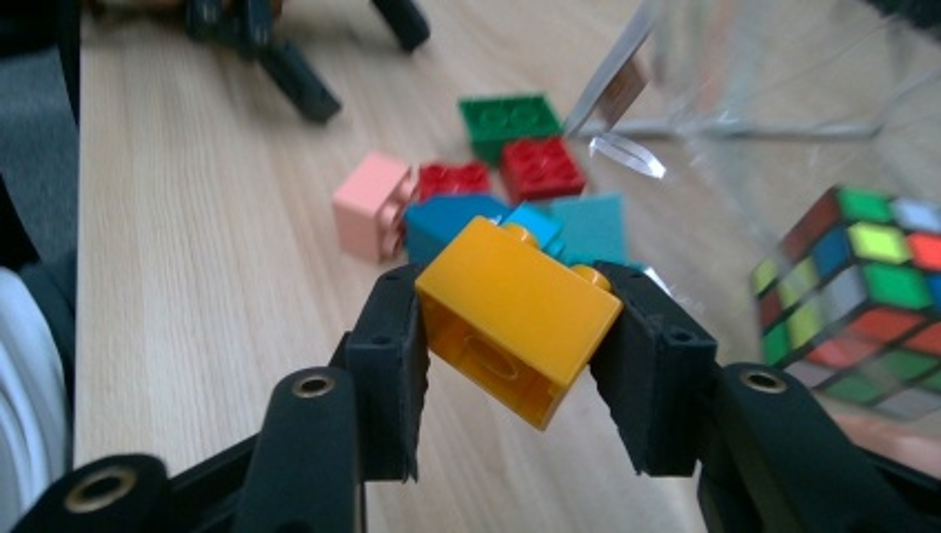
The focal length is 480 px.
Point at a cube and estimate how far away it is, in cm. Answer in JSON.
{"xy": [848, 283], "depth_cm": 15.5}
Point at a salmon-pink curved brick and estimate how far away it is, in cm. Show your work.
Position in the image: (373, 196)
Edge pixels: (357, 257), (384, 156)
Size in pixels = √((384 − 357)² + (257 − 156)²) = 105 px
Physical size ≈ 4.3 cm
Distance from the camera = focal length × physical size / size in pixels = 480 × 4.3 / 105 = 19.7 cm
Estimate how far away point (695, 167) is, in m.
0.267
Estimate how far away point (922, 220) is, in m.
0.168
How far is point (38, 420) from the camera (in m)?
0.189
